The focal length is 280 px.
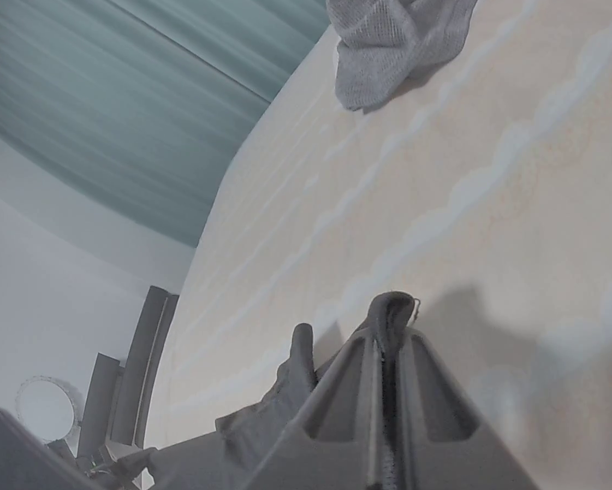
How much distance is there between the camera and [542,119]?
0.082 meters

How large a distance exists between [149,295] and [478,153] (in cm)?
261.5

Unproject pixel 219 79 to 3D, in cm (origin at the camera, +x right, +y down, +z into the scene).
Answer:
(-51.8, -86.6, 139.9)

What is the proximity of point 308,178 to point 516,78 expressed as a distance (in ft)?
0.739

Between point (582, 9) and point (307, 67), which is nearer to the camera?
point (582, 9)

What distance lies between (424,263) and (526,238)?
49 mm

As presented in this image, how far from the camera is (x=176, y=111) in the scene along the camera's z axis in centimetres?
157.8

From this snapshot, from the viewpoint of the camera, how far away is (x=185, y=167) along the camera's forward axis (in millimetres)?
1921

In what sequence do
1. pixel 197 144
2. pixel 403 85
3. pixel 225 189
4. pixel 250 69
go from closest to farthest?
1. pixel 403 85
2. pixel 225 189
3. pixel 250 69
4. pixel 197 144

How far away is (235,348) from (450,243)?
10.43 inches

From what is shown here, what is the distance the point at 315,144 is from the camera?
1.074 feet

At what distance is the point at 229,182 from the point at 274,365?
0.947 meters

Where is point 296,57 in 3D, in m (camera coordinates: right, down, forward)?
(-0.090, -0.934, 1.263)

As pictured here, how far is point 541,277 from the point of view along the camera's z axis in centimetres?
7.3

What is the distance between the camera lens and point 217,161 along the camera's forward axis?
1.861 m

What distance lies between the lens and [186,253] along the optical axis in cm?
258.8

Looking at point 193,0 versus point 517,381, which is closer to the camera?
point 517,381

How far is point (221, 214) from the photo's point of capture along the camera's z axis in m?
0.832

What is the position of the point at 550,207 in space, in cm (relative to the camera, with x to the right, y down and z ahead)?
(8.4, -1.0, 7.4)

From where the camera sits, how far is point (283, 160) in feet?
1.457

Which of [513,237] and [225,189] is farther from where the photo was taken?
[225,189]

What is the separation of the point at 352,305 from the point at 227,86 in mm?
1617

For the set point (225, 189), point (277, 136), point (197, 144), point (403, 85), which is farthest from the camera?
point (197, 144)
